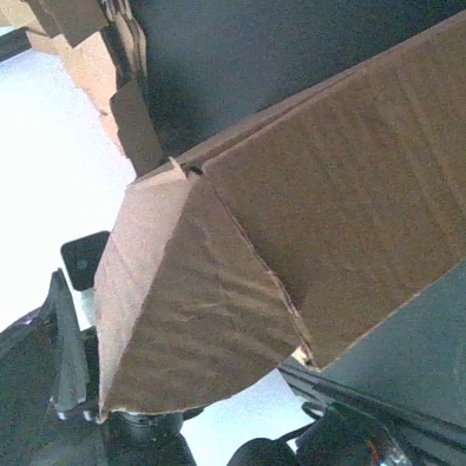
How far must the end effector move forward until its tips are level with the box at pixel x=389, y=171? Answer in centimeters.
The box at pixel x=389, y=171 is 2.1 cm ahead.
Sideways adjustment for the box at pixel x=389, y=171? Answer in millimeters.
29 mm to the right.
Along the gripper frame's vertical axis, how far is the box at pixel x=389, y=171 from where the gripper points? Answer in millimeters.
Go 30 mm up.
